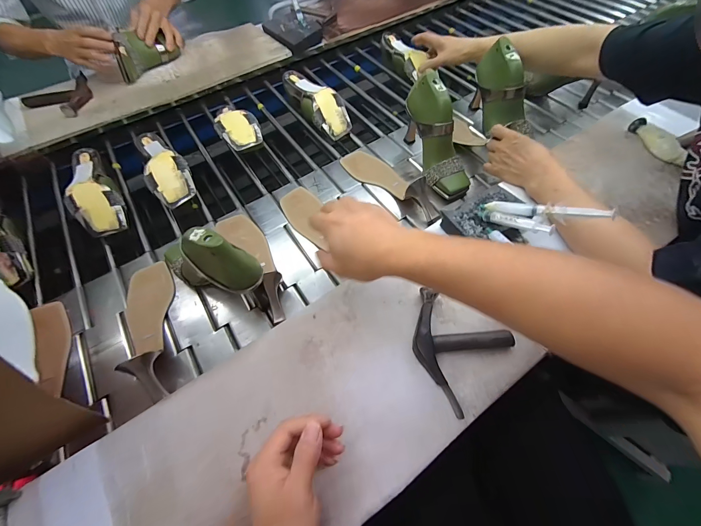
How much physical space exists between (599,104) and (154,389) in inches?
45.45

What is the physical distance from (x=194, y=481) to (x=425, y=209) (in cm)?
53.5

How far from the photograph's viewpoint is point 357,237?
33.3 cm

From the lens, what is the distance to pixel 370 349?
0.419 m

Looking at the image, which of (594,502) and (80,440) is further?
(80,440)

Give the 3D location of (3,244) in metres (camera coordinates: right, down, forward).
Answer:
(-0.611, -0.032, 0.526)

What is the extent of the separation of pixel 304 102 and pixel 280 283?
0.480 meters

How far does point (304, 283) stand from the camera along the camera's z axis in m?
0.532

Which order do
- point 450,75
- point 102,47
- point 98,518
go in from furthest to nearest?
point 450,75, point 102,47, point 98,518

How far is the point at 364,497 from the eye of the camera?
33.9cm

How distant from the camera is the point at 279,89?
85.6 centimetres

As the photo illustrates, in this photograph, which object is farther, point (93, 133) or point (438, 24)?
point (438, 24)

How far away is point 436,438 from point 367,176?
504mm

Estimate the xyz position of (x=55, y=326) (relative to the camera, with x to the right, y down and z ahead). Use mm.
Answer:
(-477, 103, 482)

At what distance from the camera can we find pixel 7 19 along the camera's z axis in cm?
78.4

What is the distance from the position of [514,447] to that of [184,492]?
17.78 inches

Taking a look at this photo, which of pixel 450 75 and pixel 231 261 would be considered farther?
pixel 450 75

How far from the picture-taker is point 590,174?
1.869ft

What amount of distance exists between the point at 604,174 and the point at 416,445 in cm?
60.2

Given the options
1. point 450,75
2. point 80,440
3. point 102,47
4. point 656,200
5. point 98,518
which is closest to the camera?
point 98,518

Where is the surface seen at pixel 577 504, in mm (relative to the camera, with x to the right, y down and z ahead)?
(296, 316, 390)

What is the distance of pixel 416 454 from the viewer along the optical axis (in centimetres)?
35.9

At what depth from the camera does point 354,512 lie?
0.330 meters
